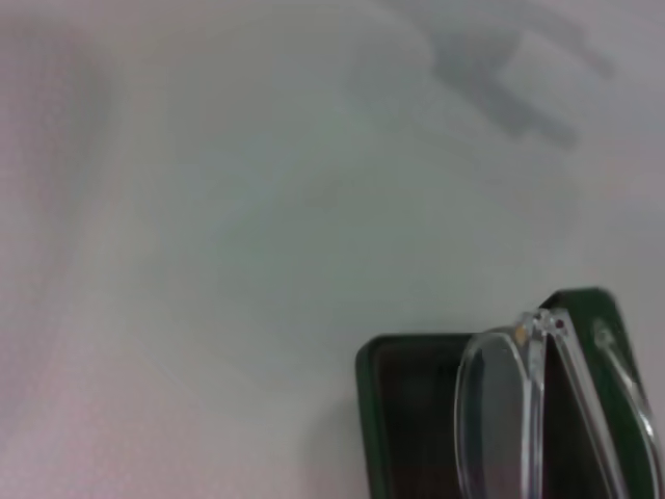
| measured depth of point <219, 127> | 11.3in |
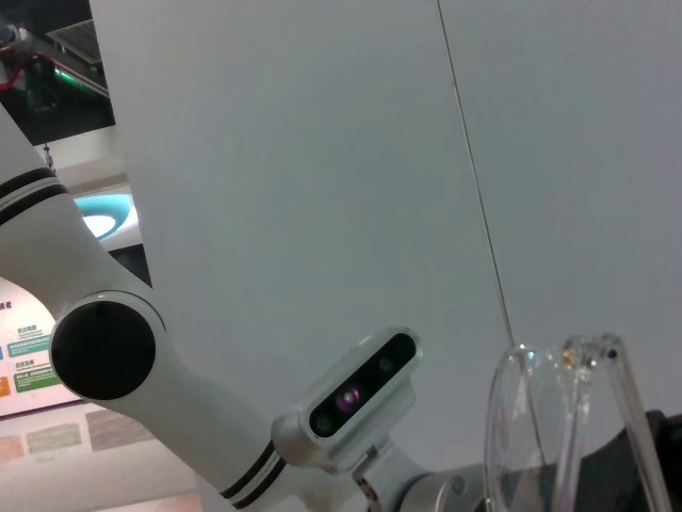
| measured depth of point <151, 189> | 29.5in |
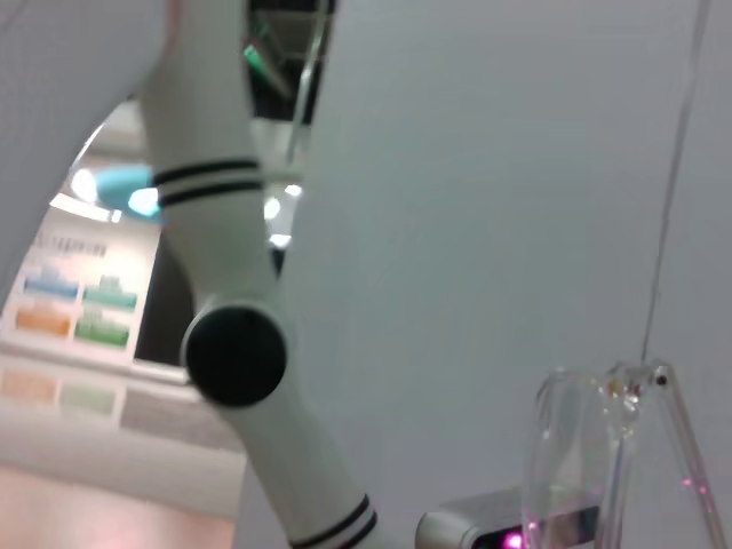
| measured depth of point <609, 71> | 28.0in |
